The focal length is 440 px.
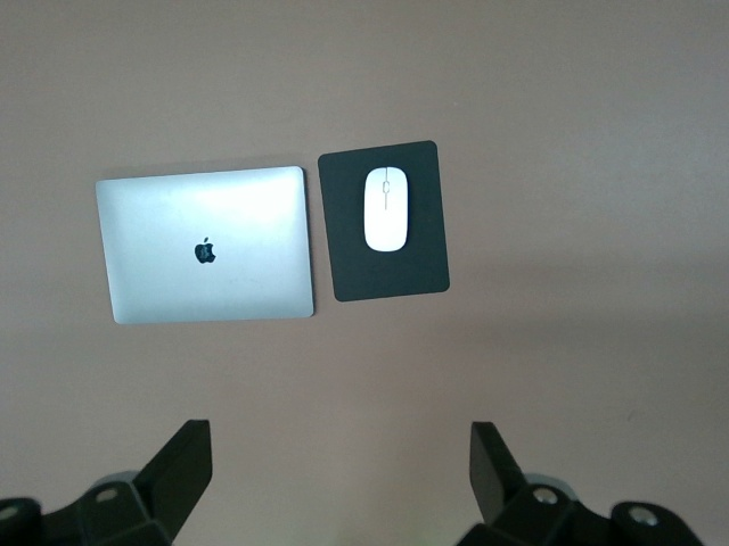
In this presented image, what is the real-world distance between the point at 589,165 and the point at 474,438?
55.1 centimetres

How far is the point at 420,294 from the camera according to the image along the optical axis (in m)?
0.627

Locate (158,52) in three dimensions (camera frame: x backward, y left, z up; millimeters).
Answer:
(-603, 288, 311)

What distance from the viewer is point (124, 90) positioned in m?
0.614

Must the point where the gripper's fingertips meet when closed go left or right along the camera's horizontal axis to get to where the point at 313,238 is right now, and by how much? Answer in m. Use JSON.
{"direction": "left", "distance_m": 0.066}

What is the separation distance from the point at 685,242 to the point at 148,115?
0.760 metres

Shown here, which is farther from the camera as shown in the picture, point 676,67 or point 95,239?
point 95,239

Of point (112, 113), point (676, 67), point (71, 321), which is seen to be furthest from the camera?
point (71, 321)

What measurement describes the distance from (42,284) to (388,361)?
536mm

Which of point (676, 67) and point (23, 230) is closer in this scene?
point (676, 67)

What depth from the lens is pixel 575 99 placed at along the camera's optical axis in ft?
1.889

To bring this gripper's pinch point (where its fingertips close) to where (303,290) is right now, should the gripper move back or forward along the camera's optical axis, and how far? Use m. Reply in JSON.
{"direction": "forward", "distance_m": 0.467}

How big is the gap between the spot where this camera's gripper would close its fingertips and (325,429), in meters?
0.531

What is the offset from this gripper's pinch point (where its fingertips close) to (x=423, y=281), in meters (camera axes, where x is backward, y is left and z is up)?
(-0.459, -0.088, 0.057)

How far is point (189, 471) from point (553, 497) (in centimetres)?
10.3

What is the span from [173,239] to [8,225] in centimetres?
25.9

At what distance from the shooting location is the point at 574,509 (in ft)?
0.331

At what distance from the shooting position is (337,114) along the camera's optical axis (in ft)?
1.965

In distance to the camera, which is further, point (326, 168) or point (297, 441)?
point (297, 441)

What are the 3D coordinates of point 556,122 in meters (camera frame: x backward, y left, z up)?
(-0.582, -0.250, 0.207)

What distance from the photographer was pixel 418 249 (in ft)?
2.025

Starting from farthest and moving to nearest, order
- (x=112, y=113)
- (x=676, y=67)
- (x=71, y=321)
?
(x=71, y=321)
(x=112, y=113)
(x=676, y=67)

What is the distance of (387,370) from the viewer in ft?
2.120

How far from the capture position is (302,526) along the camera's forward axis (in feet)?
2.269

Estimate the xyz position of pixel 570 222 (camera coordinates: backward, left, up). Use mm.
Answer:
(-599, -275, 76)

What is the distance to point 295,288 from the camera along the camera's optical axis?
63.1 cm

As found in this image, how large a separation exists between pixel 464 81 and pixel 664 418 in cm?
55.2
